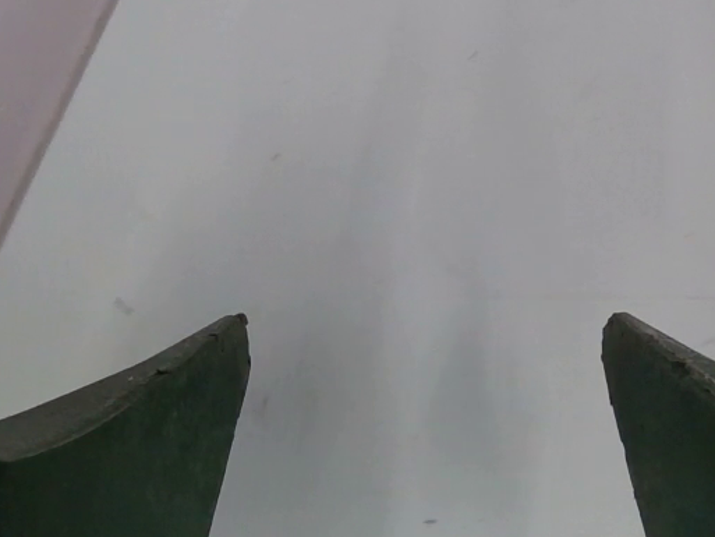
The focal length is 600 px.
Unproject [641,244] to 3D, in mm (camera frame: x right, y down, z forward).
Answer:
(125, -10, 250)

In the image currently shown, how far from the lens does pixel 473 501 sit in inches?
9.06

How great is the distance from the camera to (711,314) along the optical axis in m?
0.23

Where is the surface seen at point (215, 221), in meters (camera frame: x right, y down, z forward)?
(-0.071, -0.024, 0.315)

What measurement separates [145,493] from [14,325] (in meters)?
0.26

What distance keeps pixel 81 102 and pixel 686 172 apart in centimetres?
33.9

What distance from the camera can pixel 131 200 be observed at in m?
0.33

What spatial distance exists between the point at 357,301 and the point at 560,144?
0.12 metres

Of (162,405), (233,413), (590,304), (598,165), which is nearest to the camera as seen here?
(162,405)

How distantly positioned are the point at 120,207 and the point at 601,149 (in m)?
0.25

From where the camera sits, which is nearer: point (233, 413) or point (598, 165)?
point (233, 413)

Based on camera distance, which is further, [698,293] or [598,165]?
[598,165]

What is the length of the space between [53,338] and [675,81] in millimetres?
330

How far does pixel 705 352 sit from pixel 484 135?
142mm

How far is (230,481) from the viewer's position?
260 millimetres

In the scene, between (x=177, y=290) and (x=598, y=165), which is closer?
(x=598, y=165)

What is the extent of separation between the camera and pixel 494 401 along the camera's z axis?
0.795 ft

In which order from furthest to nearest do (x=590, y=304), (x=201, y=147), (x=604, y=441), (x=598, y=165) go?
(x=201, y=147), (x=598, y=165), (x=590, y=304), (x=604, y=441)

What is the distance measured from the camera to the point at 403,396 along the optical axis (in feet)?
0.83

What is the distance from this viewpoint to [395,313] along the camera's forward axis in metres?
0.27

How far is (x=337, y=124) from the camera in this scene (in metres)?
0.32

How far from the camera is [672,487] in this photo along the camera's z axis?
102 millimetres

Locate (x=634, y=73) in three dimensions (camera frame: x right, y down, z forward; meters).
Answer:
(0.139, -0.098, 0.284)
